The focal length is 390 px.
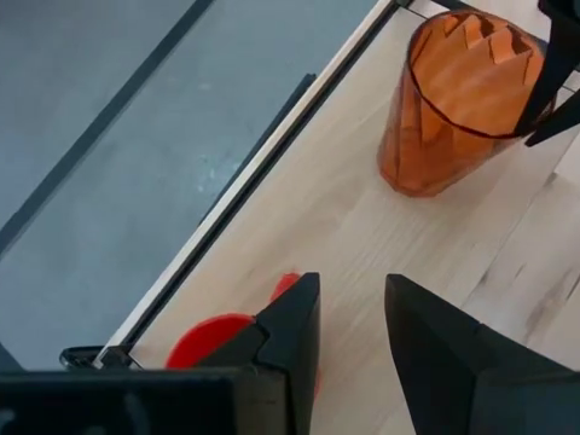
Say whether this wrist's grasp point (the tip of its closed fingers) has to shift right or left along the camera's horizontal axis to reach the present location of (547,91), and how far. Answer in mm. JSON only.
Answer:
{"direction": "right", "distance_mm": 123}

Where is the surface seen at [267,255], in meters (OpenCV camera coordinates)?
(-0.021, 0.036, 0.372)

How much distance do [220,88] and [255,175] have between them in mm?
1318

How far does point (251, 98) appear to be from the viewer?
1.56 m

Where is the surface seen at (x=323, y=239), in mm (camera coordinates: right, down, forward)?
(31, 21, 364)

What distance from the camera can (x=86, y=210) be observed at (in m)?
1.60

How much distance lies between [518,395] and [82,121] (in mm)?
1941

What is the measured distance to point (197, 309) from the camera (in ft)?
1.22

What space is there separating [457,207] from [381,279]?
96mm

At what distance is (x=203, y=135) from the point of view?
1.56 m

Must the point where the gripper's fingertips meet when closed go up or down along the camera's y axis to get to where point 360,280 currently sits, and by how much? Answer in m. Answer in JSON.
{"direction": "down", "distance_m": 0.036}

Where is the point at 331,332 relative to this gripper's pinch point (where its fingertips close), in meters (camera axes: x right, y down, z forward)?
(0.019, 0.080, 0.230)

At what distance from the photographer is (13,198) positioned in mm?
1694

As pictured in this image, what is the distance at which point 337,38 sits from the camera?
155.6 cm

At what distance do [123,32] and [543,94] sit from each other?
1966mm

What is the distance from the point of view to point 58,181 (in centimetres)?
166.4

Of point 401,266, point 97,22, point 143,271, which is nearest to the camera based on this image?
point 401,266

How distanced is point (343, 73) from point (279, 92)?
46.46 inches

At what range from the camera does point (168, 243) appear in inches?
58.36

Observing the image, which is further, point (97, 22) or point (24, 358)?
point (97, 22)

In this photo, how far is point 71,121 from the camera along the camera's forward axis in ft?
5.65

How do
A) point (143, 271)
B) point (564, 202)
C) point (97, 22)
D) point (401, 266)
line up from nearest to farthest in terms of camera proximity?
point (401, 266)
point (564, 202)
point (143, 271)
point (97, 22)

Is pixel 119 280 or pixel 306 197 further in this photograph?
pixel 119 280

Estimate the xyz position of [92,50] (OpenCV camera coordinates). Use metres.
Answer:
(-0.878, -0.746, 1.802)

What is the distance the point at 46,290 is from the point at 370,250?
158.6 cm

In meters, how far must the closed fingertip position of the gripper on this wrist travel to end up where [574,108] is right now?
0.18

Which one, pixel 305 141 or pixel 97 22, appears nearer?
pixel 305 141
